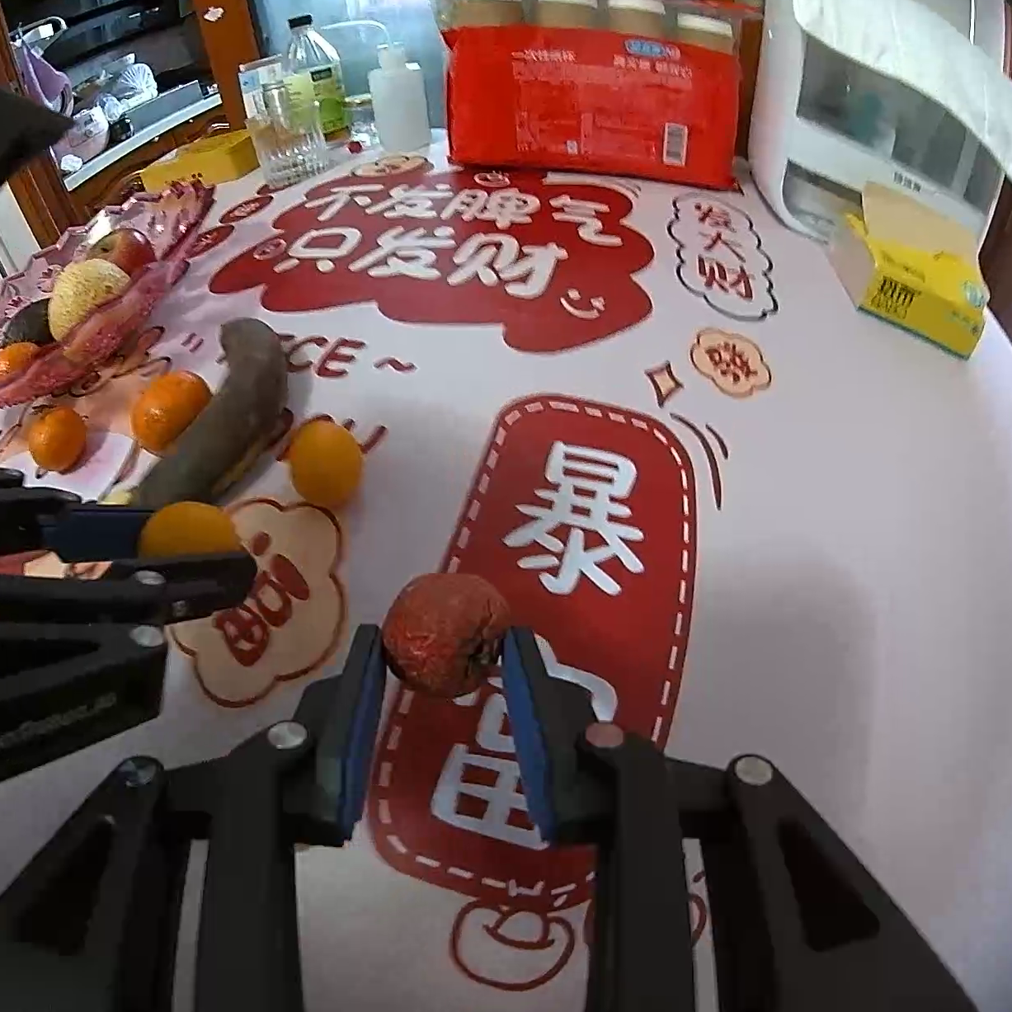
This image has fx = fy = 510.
> Tapping the small yellow box at (218, 157) on its right edge sends it which way, toward the centre or away from the centre of the image?
Away from the centre
> To tow the small yellow box at (218, 157) toward the nearer side edge of the picture, do you pull it left?
Yes
